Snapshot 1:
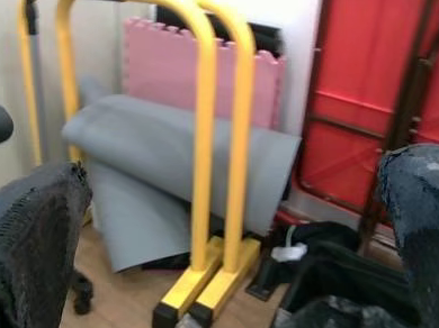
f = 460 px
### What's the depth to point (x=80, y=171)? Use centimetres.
9.9

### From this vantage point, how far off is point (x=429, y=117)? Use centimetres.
95.3

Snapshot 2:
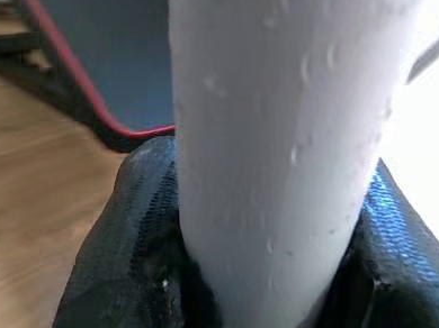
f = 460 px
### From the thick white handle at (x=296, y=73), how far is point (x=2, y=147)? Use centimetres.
88.7

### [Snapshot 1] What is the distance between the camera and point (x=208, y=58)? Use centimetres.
86.9

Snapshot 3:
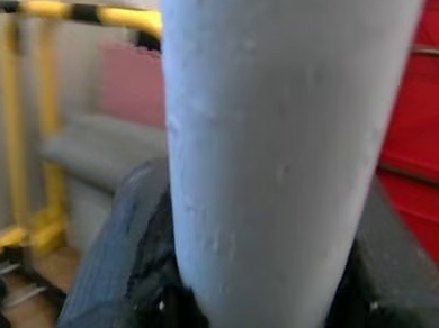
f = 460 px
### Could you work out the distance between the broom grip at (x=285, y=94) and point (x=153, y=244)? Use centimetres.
2.9

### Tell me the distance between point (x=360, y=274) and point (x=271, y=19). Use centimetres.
3.7

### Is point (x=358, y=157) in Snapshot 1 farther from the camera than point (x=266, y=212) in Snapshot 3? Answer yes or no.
yes

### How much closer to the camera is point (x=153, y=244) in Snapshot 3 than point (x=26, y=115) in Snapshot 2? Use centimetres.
81.9

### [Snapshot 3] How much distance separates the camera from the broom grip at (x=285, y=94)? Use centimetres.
5.6

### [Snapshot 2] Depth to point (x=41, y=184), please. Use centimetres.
84.0

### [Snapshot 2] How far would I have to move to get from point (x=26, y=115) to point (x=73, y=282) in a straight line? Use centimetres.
91.1

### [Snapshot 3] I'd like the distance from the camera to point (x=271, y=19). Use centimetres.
5.1

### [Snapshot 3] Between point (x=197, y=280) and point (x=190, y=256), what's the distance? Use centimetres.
0.3

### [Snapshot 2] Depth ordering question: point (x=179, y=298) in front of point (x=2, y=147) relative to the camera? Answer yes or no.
yes

